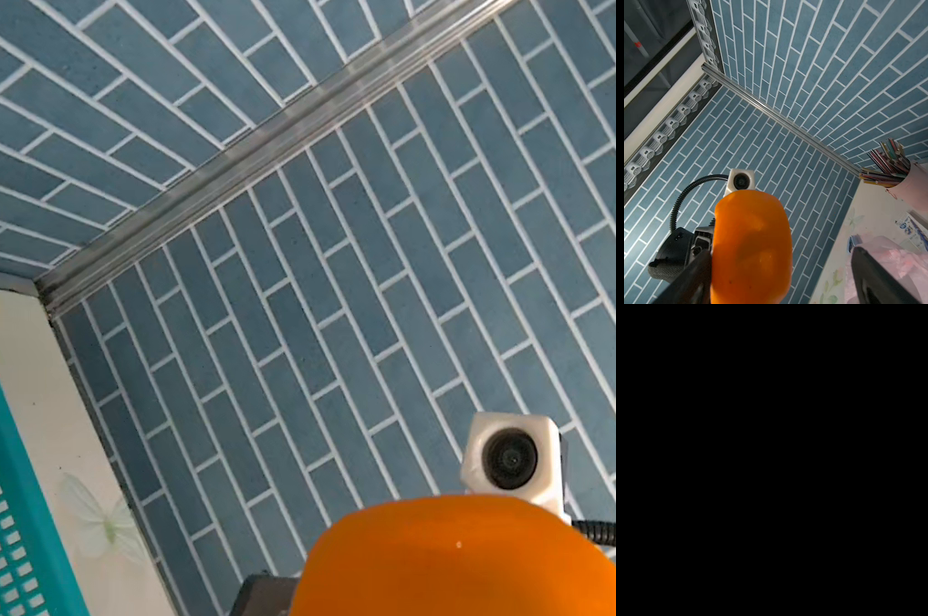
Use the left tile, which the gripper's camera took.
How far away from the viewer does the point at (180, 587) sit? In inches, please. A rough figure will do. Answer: It's roughly 29 in from the lens.
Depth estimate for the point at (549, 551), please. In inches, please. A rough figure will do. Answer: 3 in from the camera.
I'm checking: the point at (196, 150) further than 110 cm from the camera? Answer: No
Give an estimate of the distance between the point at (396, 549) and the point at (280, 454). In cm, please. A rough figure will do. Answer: Looks like 64 cm.
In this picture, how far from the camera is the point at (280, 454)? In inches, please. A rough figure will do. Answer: Depth: 28 in.
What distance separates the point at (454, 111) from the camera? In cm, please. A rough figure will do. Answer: 68 cm from the camera.
